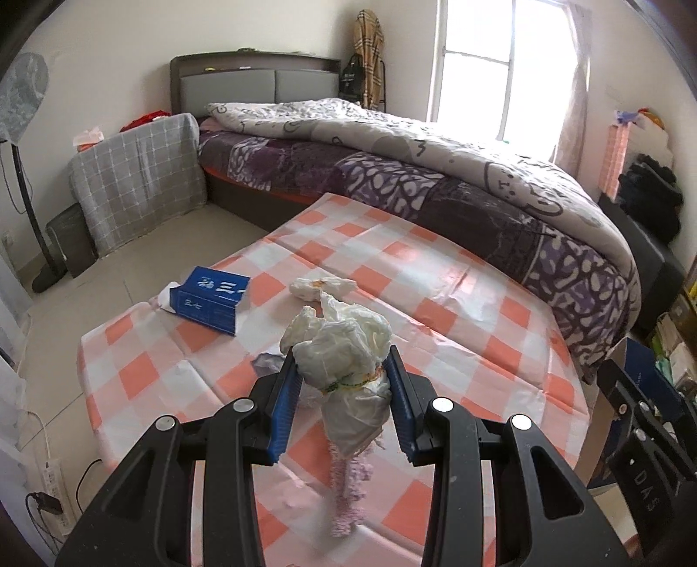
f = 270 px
1. What's the distance from my viewpoint to the small blue carton at pixel (211, 297)?
[1] 4 centimeters
[2] 8 centimeters
[3] 32 centimeters
[4] 15 centimeters
3
2. What's the distance from my viewpoint to the pink fluffy strip at pixel (346, 493)?
[1] 12 centimeters
[2] 18 centimeters
2
3. What's the distance from my viewpoint to the crumpled white plastic bag at pixel (344, 349)?
[1] 41 centimeters
[2] 20 centimeters
[3] 10 centimeters
[4] 84 centimeters
3
4. What's the distance from my viewpoint to the checked table at pixel (436, 297)?
[1] 38 centimeters
[2] 23 centimeters
1
5. What's the distance from my viewpoint to the point at (250, 106)?
[1] 56 centimeters
[2] 267 centimeters
[3] 122 centimeters
3
6. What's the distance from my viewpoint to the point at (197, 341)?
[1] 115 centimeters
[2] 59 centimeters
[3] 31 centimeters
3
7. Next: the point at (435, 85) or the point at (366, 331), which is closer to the camera?
[1] the point at (366, 331)
[2] the point at (435, 85)
1
